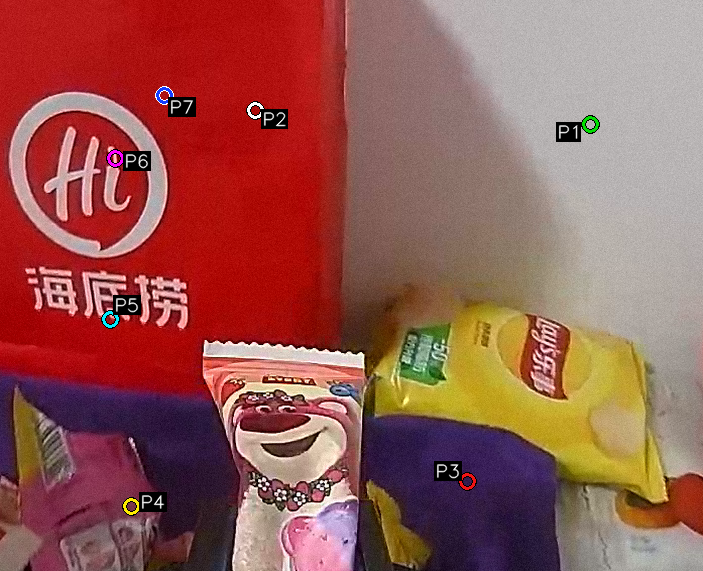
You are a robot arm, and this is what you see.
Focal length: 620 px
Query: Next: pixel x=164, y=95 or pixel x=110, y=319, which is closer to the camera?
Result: Pretty sure it's pixel x=164, y=95.
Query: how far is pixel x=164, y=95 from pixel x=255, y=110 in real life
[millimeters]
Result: The distance is about 39 millimetres.
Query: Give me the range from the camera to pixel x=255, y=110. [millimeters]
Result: 241 millimetres or so.
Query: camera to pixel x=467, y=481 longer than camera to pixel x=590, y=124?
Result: no
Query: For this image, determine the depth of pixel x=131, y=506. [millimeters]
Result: 224 millimetres or so.
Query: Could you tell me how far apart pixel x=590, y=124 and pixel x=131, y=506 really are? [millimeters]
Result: Around 322 millimetres, point to point.
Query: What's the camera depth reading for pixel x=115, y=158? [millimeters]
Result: 259 millimetres, roughly.
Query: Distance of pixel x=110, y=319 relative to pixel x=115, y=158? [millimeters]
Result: It comes to 89 millimetres.
